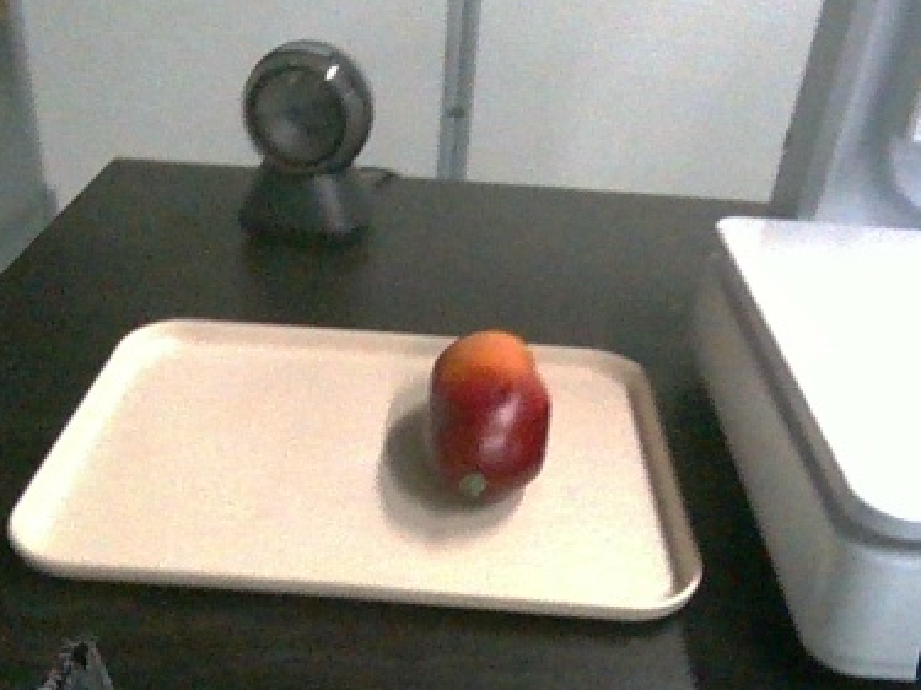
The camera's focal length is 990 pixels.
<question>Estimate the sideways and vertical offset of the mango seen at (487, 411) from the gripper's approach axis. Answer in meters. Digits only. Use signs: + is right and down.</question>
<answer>0.023, 0.138</answer>
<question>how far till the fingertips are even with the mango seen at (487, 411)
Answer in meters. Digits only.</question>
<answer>0.320</answer>
